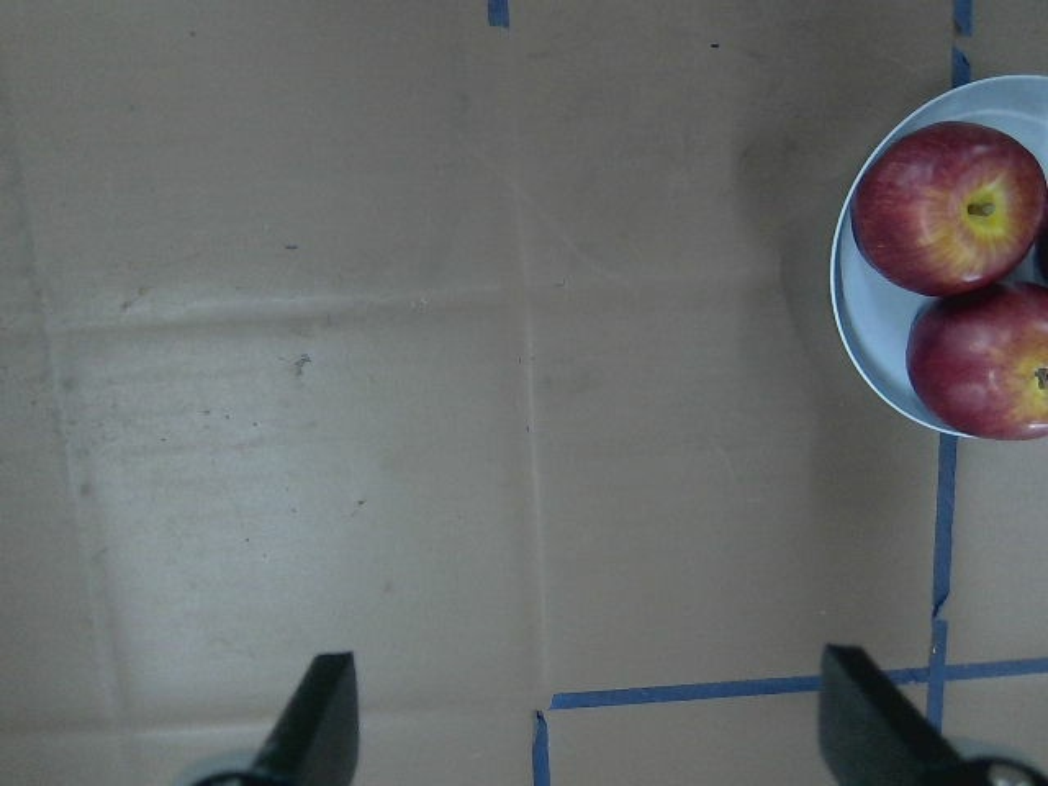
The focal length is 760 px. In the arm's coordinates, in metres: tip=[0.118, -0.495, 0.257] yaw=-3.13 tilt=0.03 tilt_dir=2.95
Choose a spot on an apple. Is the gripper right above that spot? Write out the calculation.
Apple: at (947, 208)
Where the gripper would land: (537, 448)
Offset right in the picture ≈ 0.179 m
Offset up in the picture ≈ 0.115 m
Picture right, in the arm's axes = (cos(yaw), sin(yaw)) = (cos(-3.13), sin(-3.13)) = (-1.000, -0.012)
Picture up, in the arm's axes = (-sin(yaw), cos(yaw)) = (0.012, -1.000)
Move = offset right × picture right + offset up × picture up = 0.179 × (-1.000, -0.012) + 0.115 × (0.012, -1.000) = (-0.178, -0.117) m
New position = tip + move = (0.118, -0.495) + (-0.178, -0.117) = (-0.060, -0.612) m
Distance to move = √((-0.178)² + (-0.117)²) = 0.213 m
Lined up (within 0.02 m)? 0.213 ≥ 0.02, so no
